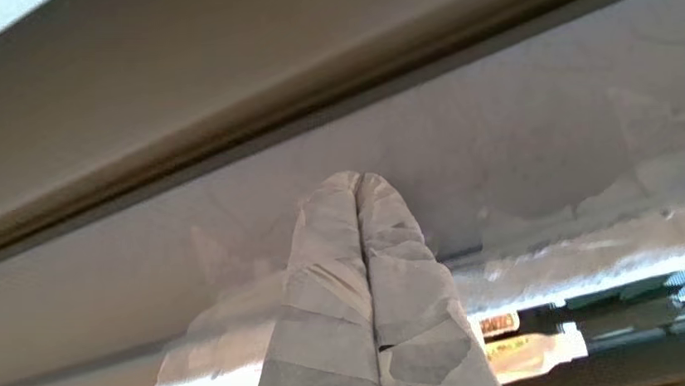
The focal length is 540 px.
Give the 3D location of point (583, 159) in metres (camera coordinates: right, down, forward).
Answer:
(0.063, -0.009, 0.151)

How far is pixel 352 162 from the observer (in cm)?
16.4

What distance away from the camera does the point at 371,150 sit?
16.2cm

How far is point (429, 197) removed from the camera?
0.527ft

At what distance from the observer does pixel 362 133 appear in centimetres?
16.4

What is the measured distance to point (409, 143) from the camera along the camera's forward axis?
0.160 m

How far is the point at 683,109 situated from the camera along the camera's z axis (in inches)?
5.71

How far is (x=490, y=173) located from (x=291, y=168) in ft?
0.196

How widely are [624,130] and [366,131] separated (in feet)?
0.222

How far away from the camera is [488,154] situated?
0.155m

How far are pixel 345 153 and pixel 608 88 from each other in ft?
0.234

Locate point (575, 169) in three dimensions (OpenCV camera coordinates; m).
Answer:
(0.062, -0.006, 0.152)

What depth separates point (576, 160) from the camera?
0.151 metres

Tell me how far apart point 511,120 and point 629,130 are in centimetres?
2.9

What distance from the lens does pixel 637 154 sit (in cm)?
14.9

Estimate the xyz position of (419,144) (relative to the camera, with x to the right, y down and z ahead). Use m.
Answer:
(0.021, -0.014, 0.159)
